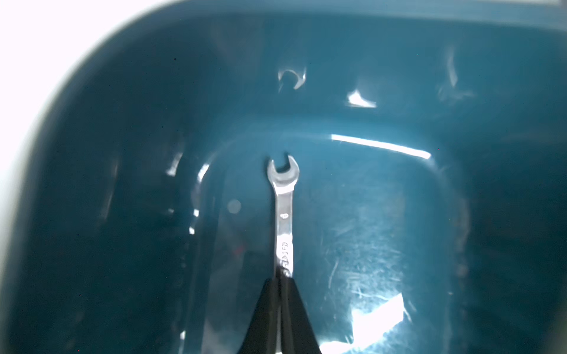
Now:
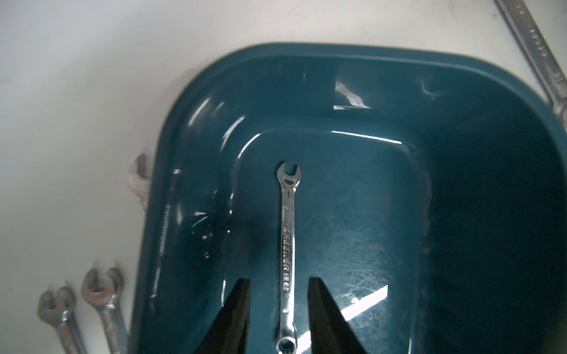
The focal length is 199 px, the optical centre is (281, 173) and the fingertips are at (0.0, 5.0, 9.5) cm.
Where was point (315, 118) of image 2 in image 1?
[307, 120]
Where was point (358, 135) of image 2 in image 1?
[365, 143]
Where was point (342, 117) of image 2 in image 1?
[344, 120]
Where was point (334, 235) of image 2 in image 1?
[330, 277]
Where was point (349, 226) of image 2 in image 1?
[351, 266]
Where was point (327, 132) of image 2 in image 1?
[325, 138]
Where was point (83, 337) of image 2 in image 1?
out of view
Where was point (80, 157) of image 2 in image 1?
out of view
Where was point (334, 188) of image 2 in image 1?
[331, 213]
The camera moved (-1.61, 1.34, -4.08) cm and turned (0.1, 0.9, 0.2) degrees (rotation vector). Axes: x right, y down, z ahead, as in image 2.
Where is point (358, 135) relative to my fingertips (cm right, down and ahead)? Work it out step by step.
In image 1: (365, 143)
Lens distortion: small
Corrected for the turn = (365, 143) rotated by (-0.1, -0.9, -0.2) degrees = (361, 143)
Shift in y = 143 − 135 = 8 px, too small to triangulate
Depth by eye ≈ 13.4 cm
Right of the camera = (x − centre x) × depth / focal length = (358 − 281) × 13.4 / 199 = 5.2 cm
Down from the camera = (y − centre y) × depth / focal length = (135 − 173) × 13.4 / 199 = -2.6 cm
From the fingertips = (right, down, depth) − fingertips = (5.2, -2.6, 13.4) − (0.0, 5.0, 9.5) = (5.2, -7.6, 3.9) cm
Would the fingertips close on that exact spot? no
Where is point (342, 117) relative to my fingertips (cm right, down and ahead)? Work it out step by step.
In image 1: (344, 120)
Lens distortion: small
Corrected for the turn = (344, 120) rotated by (-0.1, -0.9, -0.2) degrees = (340, 120)
Shift in y = 120 − 117 = 3 px, too small to triangulate
Depth by eye ≈ 13.0 cm
Right of the camera ≈ 4.0 cm
Down from the camera ≈ -3.5 cm
From the fingertips = (right, down, depth) − fingertips = (4.0, -3.5, 13.0) − (0.0, 5.0, 9.5) = (4.0, -8.5, 3.5) cm
Would the fingertips close on that exact spot? no
